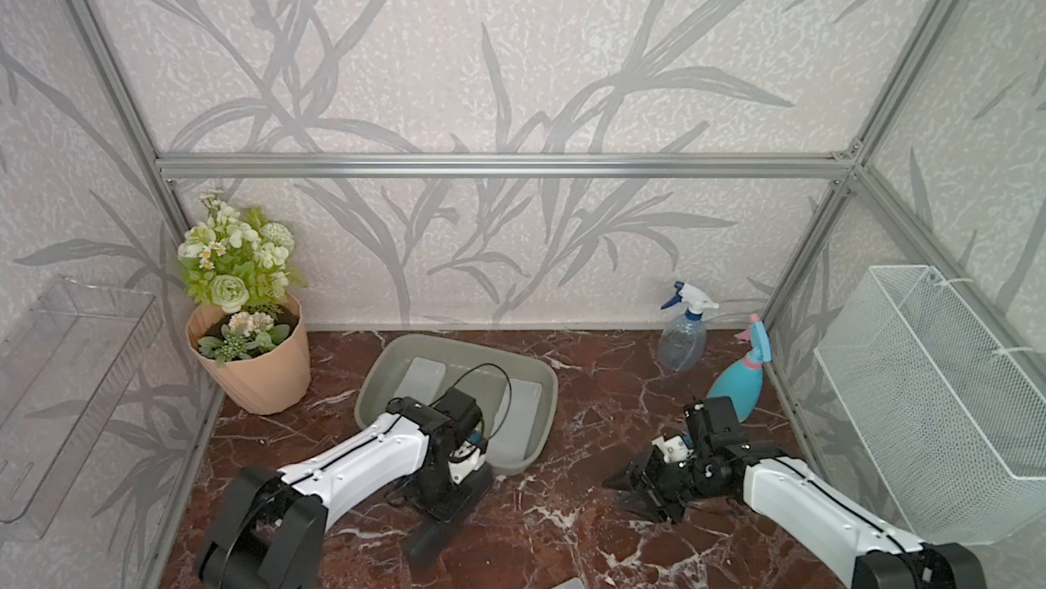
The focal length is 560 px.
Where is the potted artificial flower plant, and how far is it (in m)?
(252, 335), 0.957 m
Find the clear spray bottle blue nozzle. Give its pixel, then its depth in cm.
(682, 342), 116.7 cm
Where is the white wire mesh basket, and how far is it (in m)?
(977, 457), 0.615 m
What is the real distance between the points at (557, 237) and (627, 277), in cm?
18.7
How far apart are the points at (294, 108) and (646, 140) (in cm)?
58.7
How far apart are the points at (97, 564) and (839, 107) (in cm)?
136.9
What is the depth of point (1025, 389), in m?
0.66
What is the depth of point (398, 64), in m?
0.86
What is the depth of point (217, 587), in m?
0.49
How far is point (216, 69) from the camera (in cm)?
86.3
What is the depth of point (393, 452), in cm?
60.1
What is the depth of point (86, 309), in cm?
80.7
